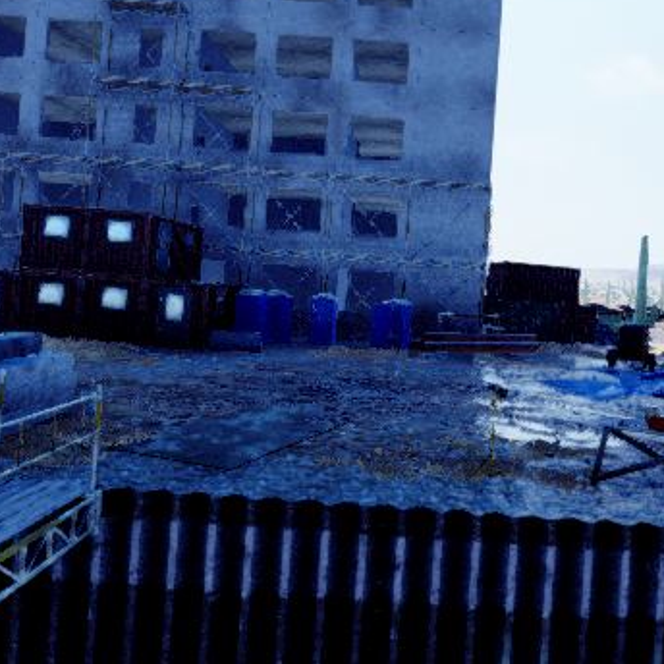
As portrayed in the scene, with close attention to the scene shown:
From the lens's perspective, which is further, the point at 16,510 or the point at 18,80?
the point at 18,80

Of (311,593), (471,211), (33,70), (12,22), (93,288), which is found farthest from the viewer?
(12,22)

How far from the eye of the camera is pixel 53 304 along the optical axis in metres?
25.9

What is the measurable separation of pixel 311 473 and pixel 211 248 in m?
23.0

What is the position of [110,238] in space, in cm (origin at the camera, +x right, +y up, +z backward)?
(-840, 376, -2537)

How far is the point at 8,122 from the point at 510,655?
4042 centimetres

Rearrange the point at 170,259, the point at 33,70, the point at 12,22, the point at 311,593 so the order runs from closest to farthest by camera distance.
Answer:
the point at 311,593
the point at 170,259
the point at 33,70
the point at 12,22

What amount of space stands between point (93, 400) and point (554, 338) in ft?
97.0

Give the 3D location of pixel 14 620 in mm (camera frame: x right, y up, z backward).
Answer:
(-4076, -3749, -9225)

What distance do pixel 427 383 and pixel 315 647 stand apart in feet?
39.4

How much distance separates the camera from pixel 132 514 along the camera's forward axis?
893cm

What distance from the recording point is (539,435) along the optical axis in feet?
42.4

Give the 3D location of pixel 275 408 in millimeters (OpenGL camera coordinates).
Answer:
(-1211, -1717, -14922)

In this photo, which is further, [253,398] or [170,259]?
[170,259]

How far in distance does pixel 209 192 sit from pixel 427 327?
15.5m

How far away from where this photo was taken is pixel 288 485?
30.6ft

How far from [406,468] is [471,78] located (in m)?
26.1

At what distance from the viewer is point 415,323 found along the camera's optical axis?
3182cm

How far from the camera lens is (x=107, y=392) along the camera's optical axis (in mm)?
15712

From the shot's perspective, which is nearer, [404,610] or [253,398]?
[404,610]

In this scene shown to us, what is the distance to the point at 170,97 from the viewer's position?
31.0 metres

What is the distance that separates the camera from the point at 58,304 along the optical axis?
2584 centimetres

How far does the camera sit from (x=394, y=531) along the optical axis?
8.45 meters
